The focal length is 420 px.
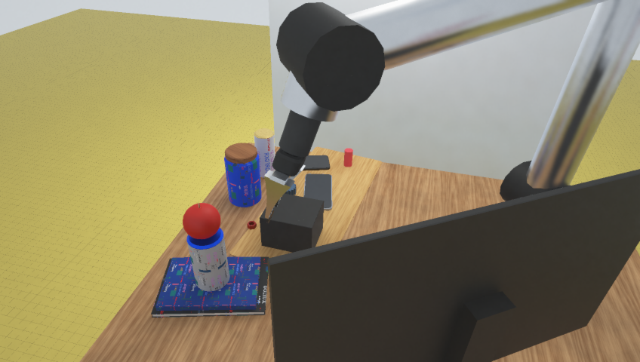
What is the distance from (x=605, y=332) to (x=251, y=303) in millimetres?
668

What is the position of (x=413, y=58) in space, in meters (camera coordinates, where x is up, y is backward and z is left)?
(0.150, -0.514, -0.114)

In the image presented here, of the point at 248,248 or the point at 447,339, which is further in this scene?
the point at 248,248

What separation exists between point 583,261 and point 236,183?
0.73 metres

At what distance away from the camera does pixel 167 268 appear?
881mm

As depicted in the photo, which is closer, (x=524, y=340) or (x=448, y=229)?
(x=448, y=229)

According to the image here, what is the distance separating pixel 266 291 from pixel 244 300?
5.1cm

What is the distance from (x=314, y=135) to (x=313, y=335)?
0.24 m

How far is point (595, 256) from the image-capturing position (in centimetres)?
54.9

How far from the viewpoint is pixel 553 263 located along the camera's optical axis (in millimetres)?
519

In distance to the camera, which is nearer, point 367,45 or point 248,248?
point 367,45

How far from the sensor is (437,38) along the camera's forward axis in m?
0.50

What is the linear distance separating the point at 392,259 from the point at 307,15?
0.953 feet

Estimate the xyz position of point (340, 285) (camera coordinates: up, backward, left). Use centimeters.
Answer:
(-9.8, -39.5, -1.9)

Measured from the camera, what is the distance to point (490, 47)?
4.169 ft

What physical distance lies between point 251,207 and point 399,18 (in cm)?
69.5

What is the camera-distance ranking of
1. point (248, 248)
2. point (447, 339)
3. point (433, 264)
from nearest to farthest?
1. point (433, 264)
2. point (447, 339)
3. point (248, 248)

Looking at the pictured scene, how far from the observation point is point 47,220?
90.20 inches

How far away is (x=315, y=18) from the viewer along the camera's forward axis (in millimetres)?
471

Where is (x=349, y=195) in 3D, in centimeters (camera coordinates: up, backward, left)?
(-3.9, -111.9, -7.7)

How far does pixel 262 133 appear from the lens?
111.2cm

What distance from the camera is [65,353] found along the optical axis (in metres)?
1.66

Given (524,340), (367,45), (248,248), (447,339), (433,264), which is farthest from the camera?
(248,248)
